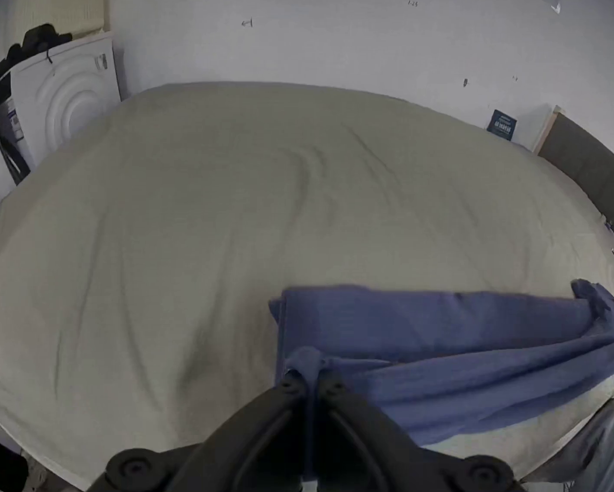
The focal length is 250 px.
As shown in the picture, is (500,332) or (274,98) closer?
(500,332)

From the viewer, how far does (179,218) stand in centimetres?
25.1

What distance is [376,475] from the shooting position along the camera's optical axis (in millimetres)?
41

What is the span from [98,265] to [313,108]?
56.4 cm

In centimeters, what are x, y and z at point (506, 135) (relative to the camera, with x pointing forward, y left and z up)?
(95.4, -105.7, 63.0)

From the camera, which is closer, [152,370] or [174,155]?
[152,370]

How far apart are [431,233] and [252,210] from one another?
211mm

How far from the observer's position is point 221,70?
86.6 centimetres

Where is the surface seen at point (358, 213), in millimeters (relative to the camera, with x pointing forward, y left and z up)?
(279, -59, 39)

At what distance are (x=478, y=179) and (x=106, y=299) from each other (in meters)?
0.62

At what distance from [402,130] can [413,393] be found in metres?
0.57

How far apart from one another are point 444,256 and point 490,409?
6.61 inches

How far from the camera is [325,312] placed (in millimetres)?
189

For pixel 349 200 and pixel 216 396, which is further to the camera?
pixel 349 200

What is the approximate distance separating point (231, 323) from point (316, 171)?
0.23 metres

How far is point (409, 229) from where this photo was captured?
0.892ft

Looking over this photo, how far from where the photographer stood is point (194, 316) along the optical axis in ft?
0.59

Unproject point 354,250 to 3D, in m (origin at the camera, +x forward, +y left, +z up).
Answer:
(0.239, -0.047, -0.004)

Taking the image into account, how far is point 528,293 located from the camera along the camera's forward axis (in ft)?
0.75

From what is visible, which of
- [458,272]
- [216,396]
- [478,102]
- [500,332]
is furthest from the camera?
[478,102]

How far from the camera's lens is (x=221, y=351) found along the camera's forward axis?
6.43 inches

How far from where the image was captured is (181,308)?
18.3 centimetres

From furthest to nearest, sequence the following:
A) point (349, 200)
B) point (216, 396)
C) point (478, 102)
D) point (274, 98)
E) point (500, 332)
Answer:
point (478, 102) → point (274, 98) → point (349, 200) → point (500, 332) → point (216, 396)
